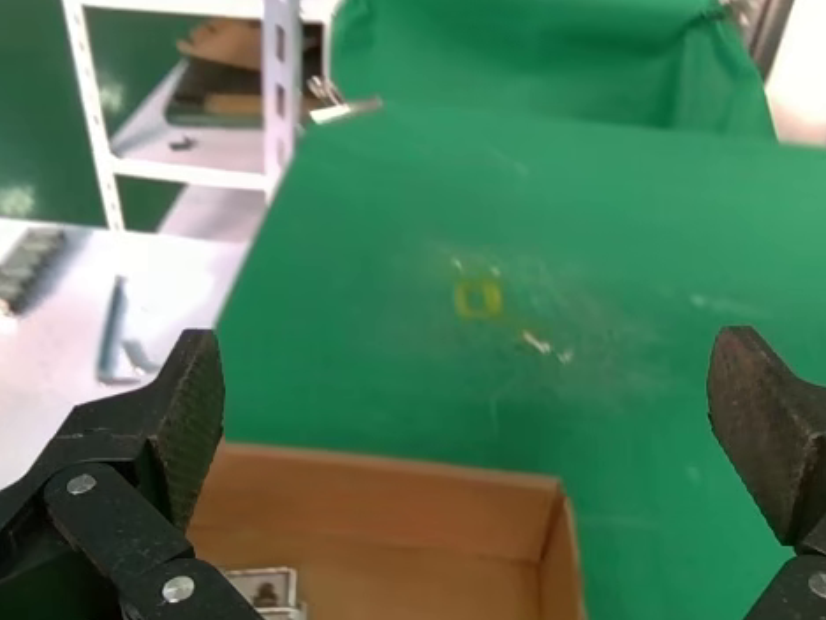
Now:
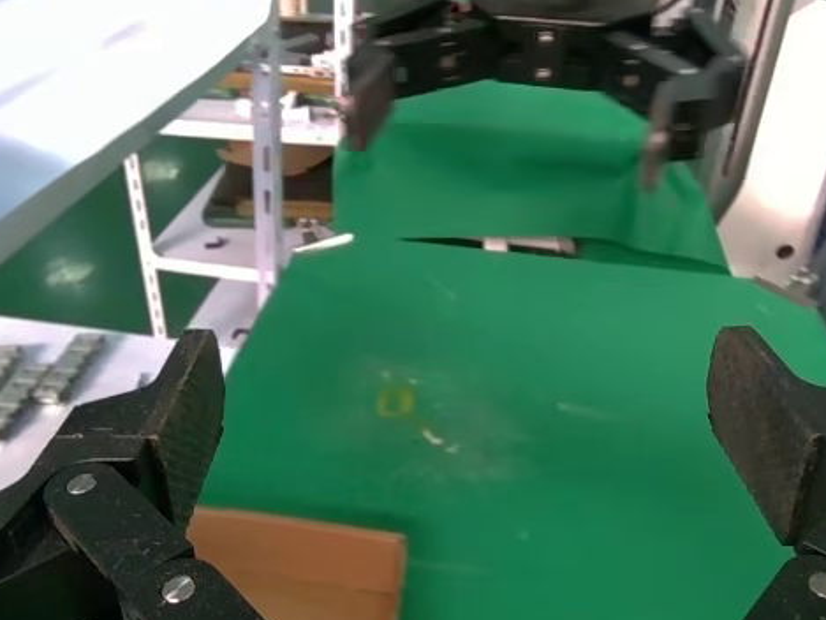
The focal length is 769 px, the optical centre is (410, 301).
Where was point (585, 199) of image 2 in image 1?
[621, 82]
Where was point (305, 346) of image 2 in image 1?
[345, 228]
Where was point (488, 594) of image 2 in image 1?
[668, 558]
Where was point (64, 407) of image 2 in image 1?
[17, 319]
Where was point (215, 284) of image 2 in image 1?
[184, 189]
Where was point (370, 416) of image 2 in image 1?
[449, 316]
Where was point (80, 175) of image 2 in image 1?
out of view
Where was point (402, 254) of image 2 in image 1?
[448, 121]
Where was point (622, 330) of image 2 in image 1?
[742, 208]
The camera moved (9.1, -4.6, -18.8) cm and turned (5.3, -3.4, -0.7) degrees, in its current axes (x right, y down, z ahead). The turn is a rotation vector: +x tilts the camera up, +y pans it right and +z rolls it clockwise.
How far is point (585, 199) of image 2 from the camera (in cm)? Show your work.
In image 1: (621, 82)
Lens distortion: small
With the camera's turn undone = (621, 82) rotated by (-5.3, 3.4, 0.7) degrees = (668, 157)
Shift in x = 668 - 585 = 83 px
Pixels from centre = 668 - 410 = 258 px
Depth = (focal length × move right - pixels from centre × move ahead) / shift = (769 × 9.1 - 258 × (-18.8)) / 83 = (6997.9 - (-4850.4)) / 83 = 11848.3 / 83 = 142.8 cm
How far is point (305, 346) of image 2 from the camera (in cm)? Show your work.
In image 1: (345, 228)
Lens distortion: small
With the camera's turn undone = (345, 228) rotated by (-5.3, 3.4, 0.7) degrees = (391, 299)
Shift in x = 391 - 305 = 86 px
Pixels from centre = 391 - 410 = -19 px
Depth = (focal length × move right - pixels from centre × move ahead) / shift = (769 × 9.1 - (-19) × (-18.8)) / 86 = (6997.9 - 357.2) / 86 = 6640.7 / 86 = 77.2 cm
